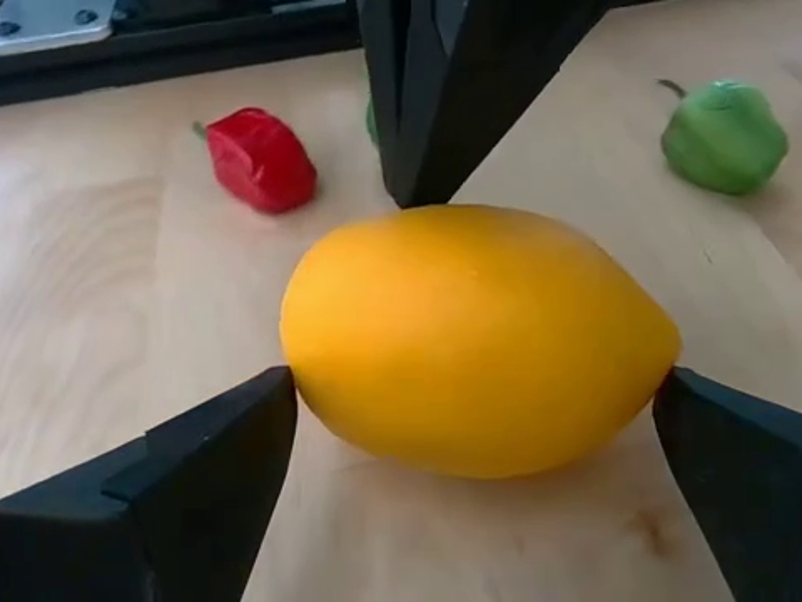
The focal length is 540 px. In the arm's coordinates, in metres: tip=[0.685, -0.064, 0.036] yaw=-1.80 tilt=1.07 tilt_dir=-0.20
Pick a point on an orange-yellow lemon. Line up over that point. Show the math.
Orange-yellow lemon: at (478, 340)
Spot straight below the gripper: (479, 401)
Offset right in the picture ≈ 0.000 m
Offset up in the picture ≈ -0.007 m, after correcting for the viewing angle (in raw pixels, the point is above the landing spot)
Picture right, in the arm's axes = (cos(yaw), sin(yaw)) = (cos(-1.80), sin(-1.80)) = (-0.227, -0.974)
Picture up, in the arm's axes = (-sin(yaw), cos(yaw)) = (0.974, -0.227)
Move = offset right · picture right + offset up · picture up = 0.000 · (-0.227, -0.974) + (-0.007) · (0.974, -0.227) = (-0.007, 0.002) m
New position = tip + move = (0.685, -0.064) + (-0.007, 0.002) = (0.678, -0.062) m
Length of the move = √((-0.007)² + 0.002²) = 0.007 m
Lined up already (within 0.02 m)? 0.007 < 0.02, so yes
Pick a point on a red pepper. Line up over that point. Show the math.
Red pepper: at (261, 159)
Spot straight below the gripper: (479, 401)
Offset right in the picture ≈ -0.061 m
Offset up in the picture ≈ 0.083 m
Picture right, in the arm's axes = (cos(yaw), sin(yaw)) = (cos(-1.80), sin(-1.80)) = (-0.227, -0.974)
Picture up, in the arm's axes = (-sin(yaw), cos(yaw)) = (0.974, -0.227)
Move = offset right · picture right + offset up · picture up = -0.061 · (-0.227, -0.974) + 0.083 · (0.974, -0.227) = (0.095, 0.041) m
New position = tip + move = (0.685, -0.064) + (0.095, 0.041) = (0.780, -0.023) m
Length of the move = √(0.095² + 0.041²) = 0.103 m
Lined up already (within 0.02 m)? 0.103 ≥ 0.02, so no
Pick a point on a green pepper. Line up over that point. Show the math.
Green pepper: at (724, 134)
Spot straight below the gripper: (479, 401)
Offset right in the picture ≈ 0.077 m
Offset up in the picture ≈ 0.085 m
Picture right, in the arm's axes = (cos(yaw), sin(yaw)) = (cos(-1.80), sin(-1.80)) = (-0.227, -0.974)
Picture up, in the arm's axes = (-sin(yaw), cos(yaw)) = (0.974, -0.227)
Move = offset right · picture right + offset up · picture up = 0.077 · (-0.227, -0.974) + 0.085 · (0.974, -0.227) = (0.065, -0.094) m
New position = tip + move = (0.685, -0.064) + (0.065, -0.094) = (0.750, -0.158) m
Length of the move = √(0.065² + (-0.094)²) = 0.114 m
Lined up already (within 0.02 m)? 0.114 ≥ 0.02, so no
